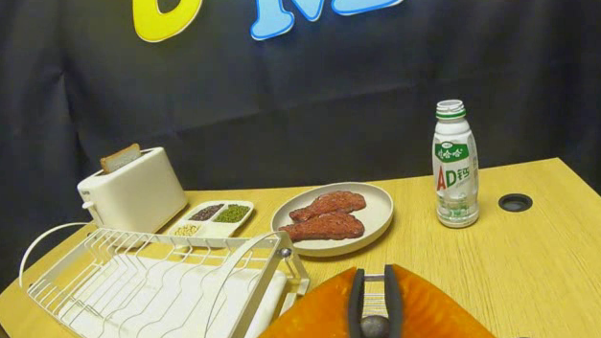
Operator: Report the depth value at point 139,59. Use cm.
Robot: About 73.8 cm
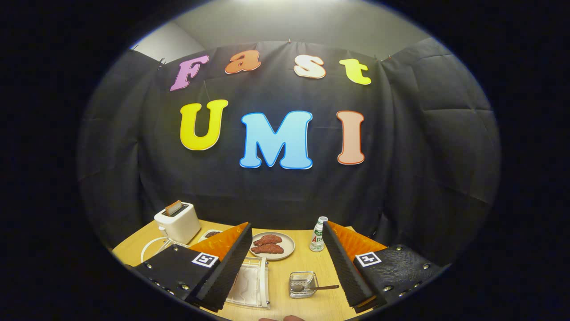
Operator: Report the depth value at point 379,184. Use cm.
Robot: About 70.9 cm
